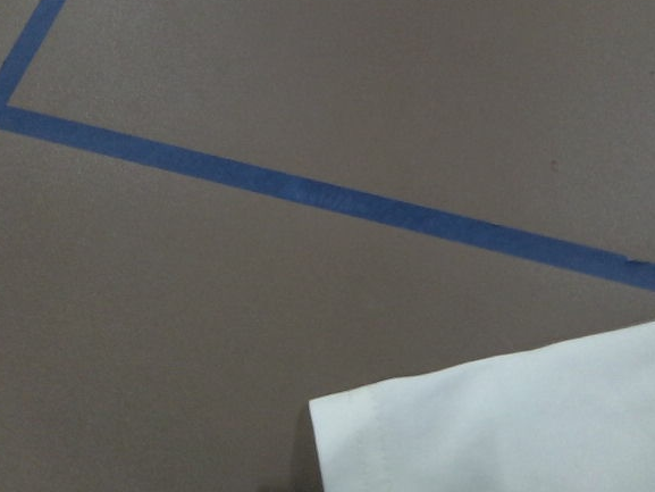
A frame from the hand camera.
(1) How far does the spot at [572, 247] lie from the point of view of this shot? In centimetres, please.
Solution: 17.6 centimetres
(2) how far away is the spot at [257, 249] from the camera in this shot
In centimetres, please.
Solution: 17.7 centimetres
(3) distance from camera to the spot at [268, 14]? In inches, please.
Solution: 8.3 inches
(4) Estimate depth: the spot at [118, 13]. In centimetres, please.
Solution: 21.2 centimetres
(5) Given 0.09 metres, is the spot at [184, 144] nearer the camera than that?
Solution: No
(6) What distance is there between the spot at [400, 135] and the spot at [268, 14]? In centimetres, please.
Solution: 7.5 centimetres
